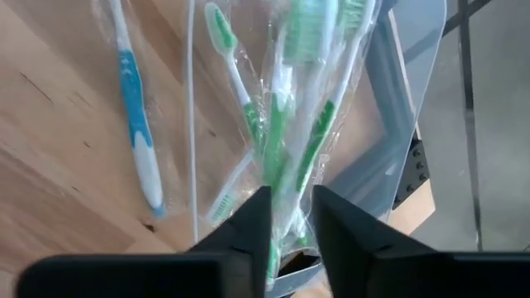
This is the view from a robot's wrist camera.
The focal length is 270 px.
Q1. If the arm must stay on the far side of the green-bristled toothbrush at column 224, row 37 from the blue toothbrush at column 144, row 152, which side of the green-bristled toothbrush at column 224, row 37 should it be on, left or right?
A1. Right

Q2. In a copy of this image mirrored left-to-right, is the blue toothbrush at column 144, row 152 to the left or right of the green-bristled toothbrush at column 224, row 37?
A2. Right

